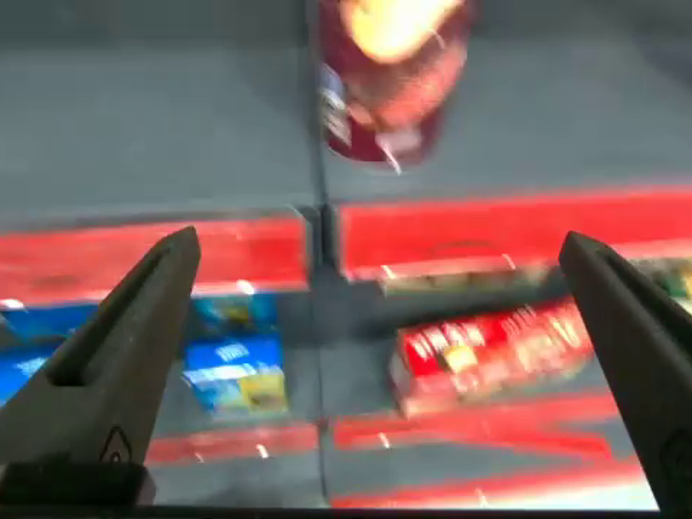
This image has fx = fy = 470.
<question>Give me the range from the camera to point (137, 123). Tell me briefly.</question>
<answer>It's 10.5 inches away.</answer>
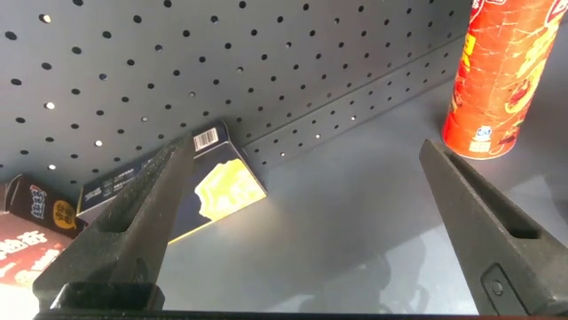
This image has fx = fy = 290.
<question>Give me the range from the camera to point (289, 133). Tell me briefly.</question>
<answer>It's 13.2 inches away.</answer>
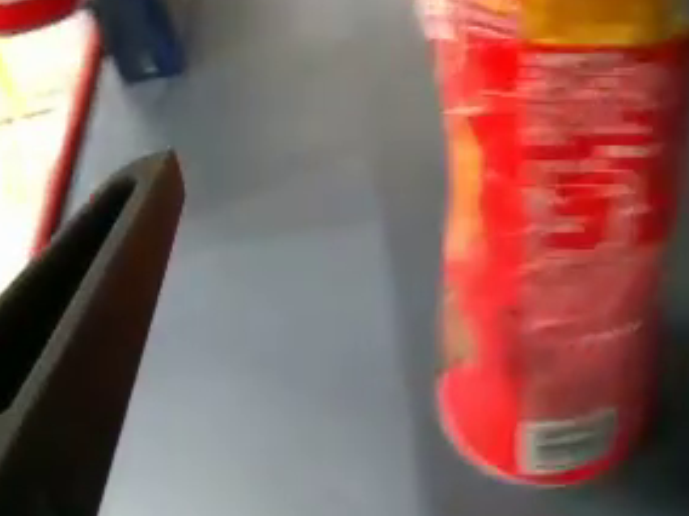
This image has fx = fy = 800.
<question>Give me the range from the camera to point (90, 446). Tell me briefly.</question>
<answer>It's 3.8 inches away.</answer>
